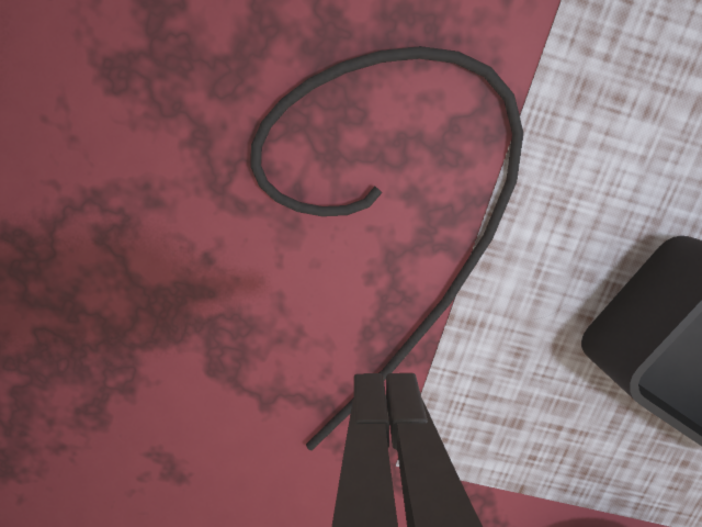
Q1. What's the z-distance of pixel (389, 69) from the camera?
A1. 9.2 inches.

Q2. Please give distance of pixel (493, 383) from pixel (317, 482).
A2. 5.3 inches.

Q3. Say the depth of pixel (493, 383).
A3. 11.2 inches.

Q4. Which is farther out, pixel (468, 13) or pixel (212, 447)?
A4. Pixel (212, 447).

